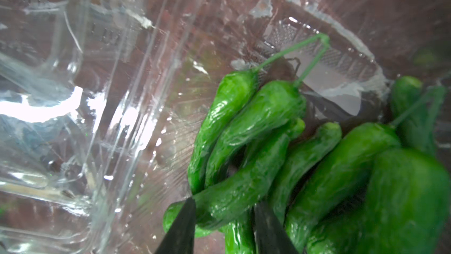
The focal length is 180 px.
From the fingertips, the distance to the small green pepper seen at <226, 198> comes to 0.4 in.
